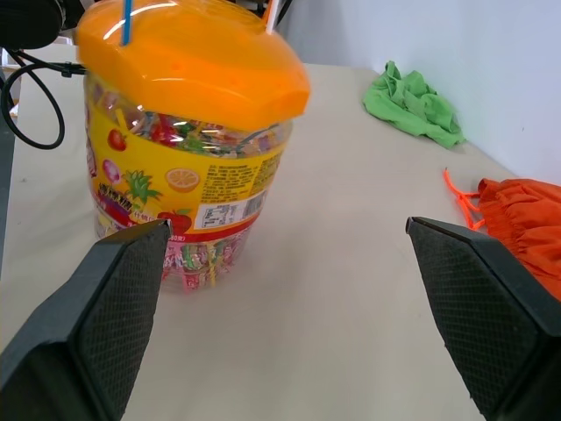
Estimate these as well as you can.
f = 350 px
Input: Give me the depth of the spot at pixel (244,122). Report lengths in millimeters.
Output: Close to 190mm.
Input: Depth order question: does the spot at pixel (130,39) come after the spot at pixel (209,175) going away from the camera? (yes/no)
Output: no
Input: Tell me the distance from the viewpoint to the spot at pixel (157,40). Report lengths in millimeters.
Output: Estimated at 172mm.
